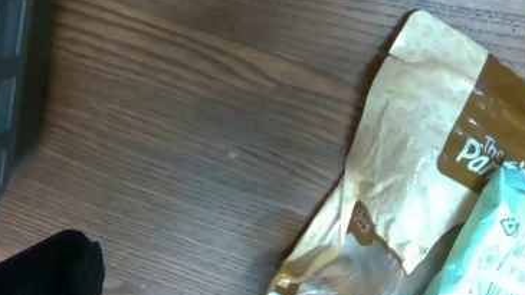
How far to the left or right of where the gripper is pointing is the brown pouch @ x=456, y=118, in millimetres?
right 67 millimetres

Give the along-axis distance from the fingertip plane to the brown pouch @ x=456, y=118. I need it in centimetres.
roughly 12.3 centimetres

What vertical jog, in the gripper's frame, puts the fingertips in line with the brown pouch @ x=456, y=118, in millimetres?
down 36 millimetres

